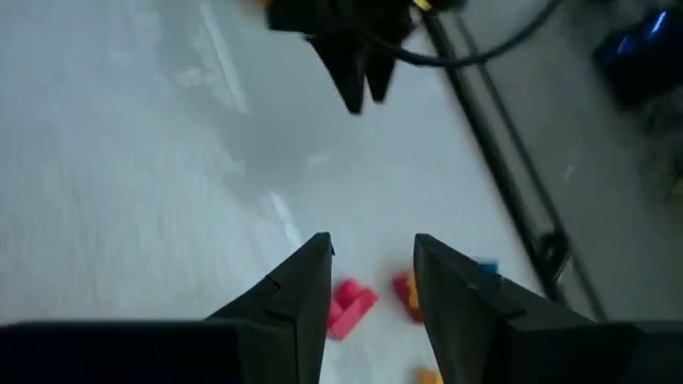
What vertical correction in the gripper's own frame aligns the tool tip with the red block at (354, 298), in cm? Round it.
You'd move 19 cm down.

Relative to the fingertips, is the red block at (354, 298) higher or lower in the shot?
In the shot, the red block at (354, 298) appears lower than the fingertips.

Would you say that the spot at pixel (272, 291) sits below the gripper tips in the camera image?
Yes.

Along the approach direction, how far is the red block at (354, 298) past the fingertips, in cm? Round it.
About 22 cm along the axis.

